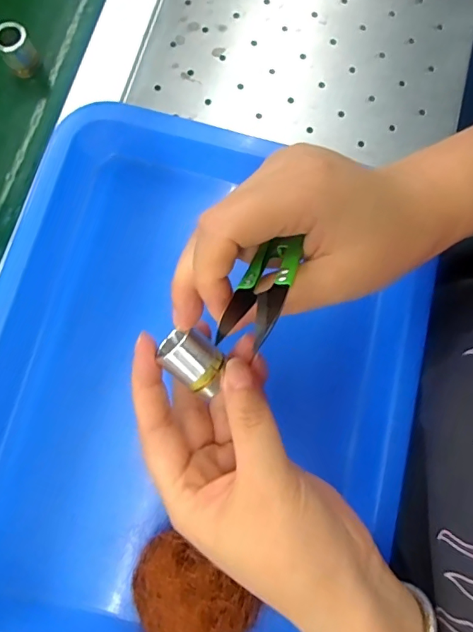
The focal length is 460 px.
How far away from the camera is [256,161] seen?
0.307 meters

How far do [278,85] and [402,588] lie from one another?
0.326 m

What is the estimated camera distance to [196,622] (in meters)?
0.243

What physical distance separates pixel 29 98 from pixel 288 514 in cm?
34.0

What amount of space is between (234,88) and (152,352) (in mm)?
232

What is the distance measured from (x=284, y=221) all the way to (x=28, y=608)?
0.252m

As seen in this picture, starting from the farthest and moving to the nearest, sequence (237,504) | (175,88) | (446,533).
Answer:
(175,88)
(446,533)
(237,504)

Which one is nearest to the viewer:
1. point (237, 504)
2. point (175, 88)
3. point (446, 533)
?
point (237, 504)

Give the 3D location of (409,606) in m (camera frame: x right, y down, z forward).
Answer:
(0.076, 0.128, 0.212)

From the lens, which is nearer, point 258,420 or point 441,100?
point 258,420

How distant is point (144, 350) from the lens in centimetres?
21.1

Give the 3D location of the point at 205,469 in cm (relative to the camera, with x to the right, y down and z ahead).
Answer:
(-1.4, 6.9, 21.1)

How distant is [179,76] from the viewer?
0.342 metres

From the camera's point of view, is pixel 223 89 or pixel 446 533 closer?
pixel 446 533

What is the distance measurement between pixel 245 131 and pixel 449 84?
0.159m

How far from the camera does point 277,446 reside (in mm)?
193

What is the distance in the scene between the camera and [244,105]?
0.341 metres

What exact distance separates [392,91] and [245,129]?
116 millimetres

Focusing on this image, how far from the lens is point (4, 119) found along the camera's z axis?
13.53 inches

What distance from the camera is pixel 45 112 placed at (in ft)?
1.099

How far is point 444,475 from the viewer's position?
23.5 cm

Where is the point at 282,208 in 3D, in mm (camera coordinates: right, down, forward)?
(17, -39, 167)

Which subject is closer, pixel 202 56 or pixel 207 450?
pixel 207 450
